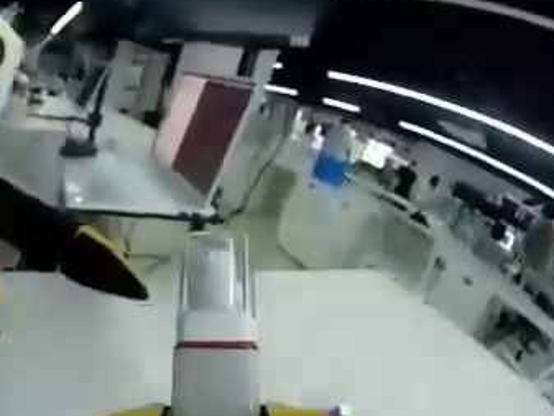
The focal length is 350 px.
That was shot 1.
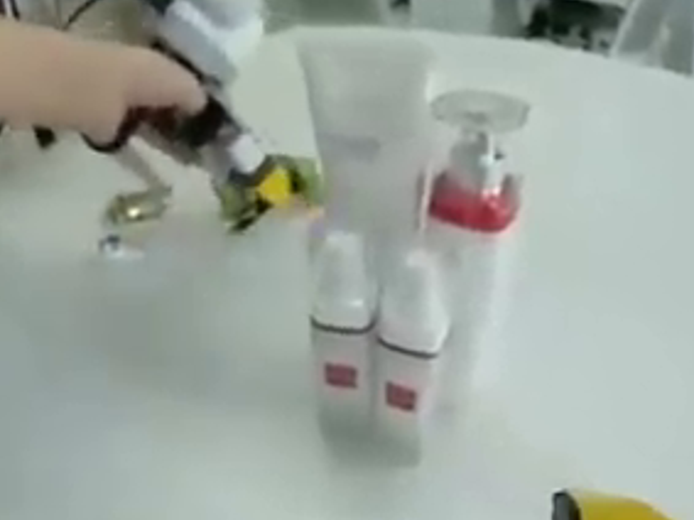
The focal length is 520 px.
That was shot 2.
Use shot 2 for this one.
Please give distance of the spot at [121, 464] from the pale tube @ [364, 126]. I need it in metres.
approximately 0.221 metres

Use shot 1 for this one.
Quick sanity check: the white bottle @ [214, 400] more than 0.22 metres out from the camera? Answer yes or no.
no

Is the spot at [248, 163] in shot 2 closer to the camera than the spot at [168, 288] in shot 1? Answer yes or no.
yes

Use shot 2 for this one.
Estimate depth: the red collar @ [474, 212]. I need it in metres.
approximately 0.216 metres

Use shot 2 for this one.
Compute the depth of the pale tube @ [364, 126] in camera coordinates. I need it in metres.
approximately 0.227 metres

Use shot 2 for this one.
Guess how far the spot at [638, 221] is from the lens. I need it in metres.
approximately 0.440 metres

